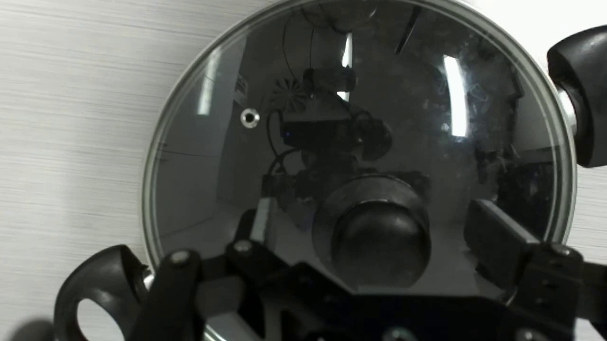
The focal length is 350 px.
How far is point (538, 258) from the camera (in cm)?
11.0
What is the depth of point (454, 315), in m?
0.09
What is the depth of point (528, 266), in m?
0.10
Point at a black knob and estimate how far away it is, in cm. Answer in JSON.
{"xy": [578, 55], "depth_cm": 18.3}
